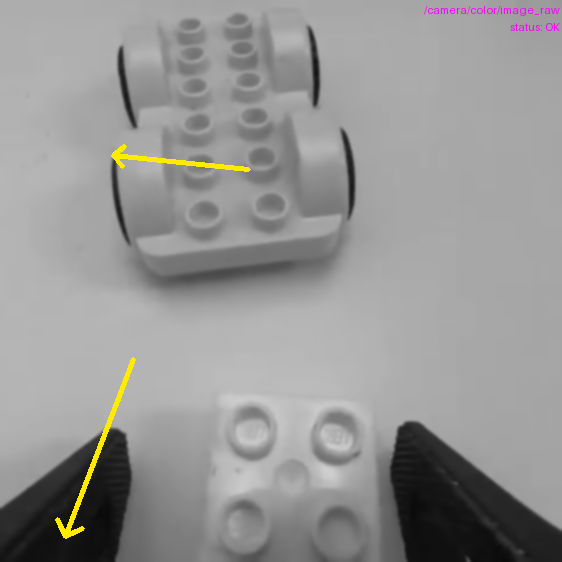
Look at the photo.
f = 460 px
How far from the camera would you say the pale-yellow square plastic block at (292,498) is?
about 82 millimeters

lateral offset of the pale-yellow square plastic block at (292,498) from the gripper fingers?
5 millimeters right

